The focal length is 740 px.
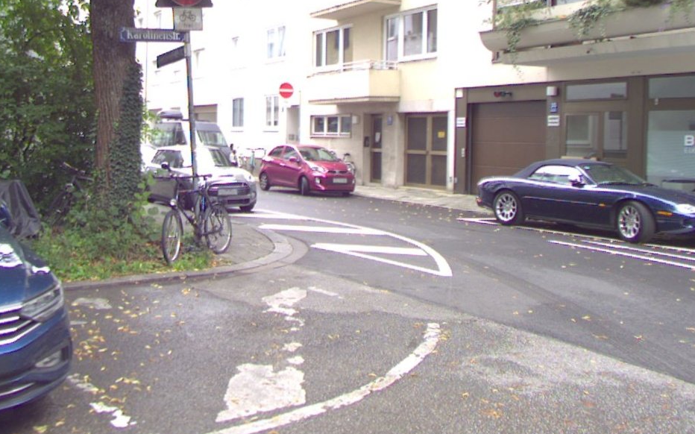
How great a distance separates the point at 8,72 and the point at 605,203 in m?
9.92

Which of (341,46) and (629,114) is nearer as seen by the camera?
(629,114)

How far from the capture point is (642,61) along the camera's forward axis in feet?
55.0

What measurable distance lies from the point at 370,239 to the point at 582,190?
424 cm

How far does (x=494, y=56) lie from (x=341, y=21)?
7.34 meters

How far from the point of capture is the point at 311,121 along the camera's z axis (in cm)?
2746

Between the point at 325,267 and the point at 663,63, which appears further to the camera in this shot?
the point at 663,63

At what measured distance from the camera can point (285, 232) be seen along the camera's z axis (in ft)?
40.8

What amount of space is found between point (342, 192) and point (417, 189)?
2.20 meters

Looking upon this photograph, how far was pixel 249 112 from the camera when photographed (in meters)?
32.2

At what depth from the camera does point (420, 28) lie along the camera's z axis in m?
25.4

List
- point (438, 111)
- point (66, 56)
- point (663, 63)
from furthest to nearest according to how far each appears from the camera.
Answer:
point (438, 111), point (663, 63), point (66, 56)

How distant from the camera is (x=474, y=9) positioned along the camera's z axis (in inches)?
806

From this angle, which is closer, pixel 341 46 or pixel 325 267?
pixel 325 267

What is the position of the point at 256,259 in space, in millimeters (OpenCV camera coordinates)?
(-1193, 530, 9613)

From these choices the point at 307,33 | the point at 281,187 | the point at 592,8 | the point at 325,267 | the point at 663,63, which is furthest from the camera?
the point at 307,33

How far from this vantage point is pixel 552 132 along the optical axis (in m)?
18.8

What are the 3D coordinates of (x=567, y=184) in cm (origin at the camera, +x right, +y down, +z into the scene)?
(375, -58, 1389)

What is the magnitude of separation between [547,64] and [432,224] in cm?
695

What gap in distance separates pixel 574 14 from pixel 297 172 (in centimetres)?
903

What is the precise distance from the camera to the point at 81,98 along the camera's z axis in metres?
10.9

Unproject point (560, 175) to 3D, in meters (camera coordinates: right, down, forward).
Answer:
(3.77, -0.77, 14.37)

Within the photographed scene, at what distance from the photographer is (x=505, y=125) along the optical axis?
20.1 m
